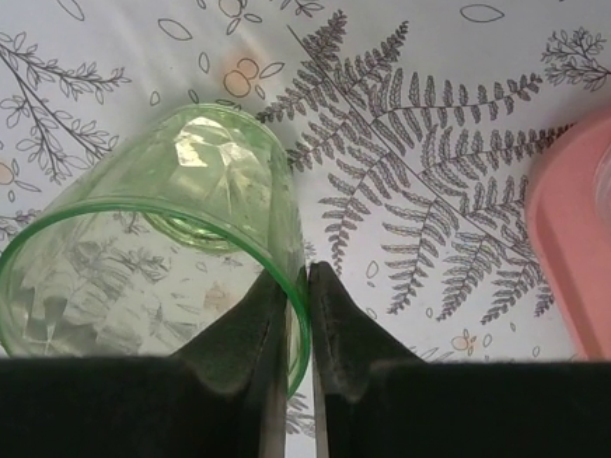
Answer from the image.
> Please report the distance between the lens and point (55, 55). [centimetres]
17.1 cm
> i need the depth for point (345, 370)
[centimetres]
7.9 cm
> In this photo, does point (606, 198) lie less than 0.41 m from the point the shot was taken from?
yes
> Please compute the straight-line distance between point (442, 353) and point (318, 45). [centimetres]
14.0 cm
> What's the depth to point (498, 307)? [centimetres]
22.0 cm
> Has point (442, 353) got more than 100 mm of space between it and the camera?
yes
